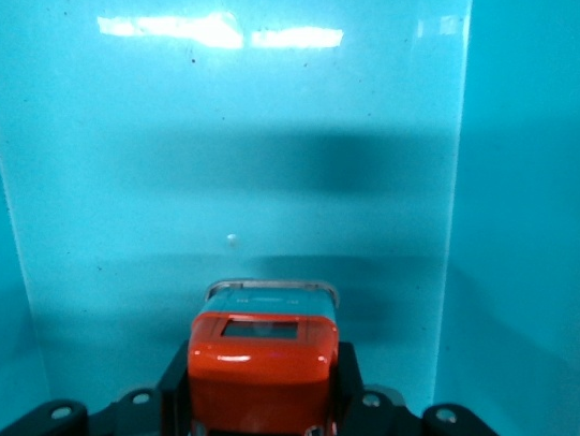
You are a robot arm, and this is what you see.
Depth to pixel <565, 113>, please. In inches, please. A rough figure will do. 5 inches or so.
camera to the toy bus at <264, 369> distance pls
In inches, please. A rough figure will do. The depth is 5 inches.
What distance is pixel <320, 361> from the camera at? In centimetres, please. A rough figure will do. About 12 centimetres.
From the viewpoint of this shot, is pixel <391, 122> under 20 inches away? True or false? True
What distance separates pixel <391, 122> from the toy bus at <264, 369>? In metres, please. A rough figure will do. Roughly 0.12 metres.
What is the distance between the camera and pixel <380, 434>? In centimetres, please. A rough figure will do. The depth is 10 centimetres.
